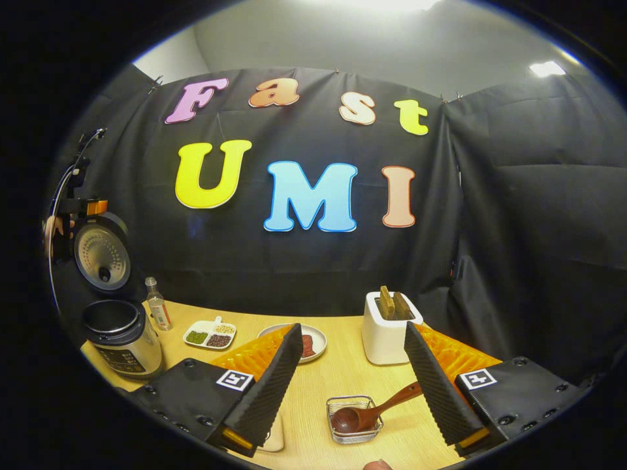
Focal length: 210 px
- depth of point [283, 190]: 33.0 inches
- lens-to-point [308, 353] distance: 18.7 inches
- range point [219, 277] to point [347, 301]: 22.8 inches
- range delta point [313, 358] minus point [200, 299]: -13.8 inches
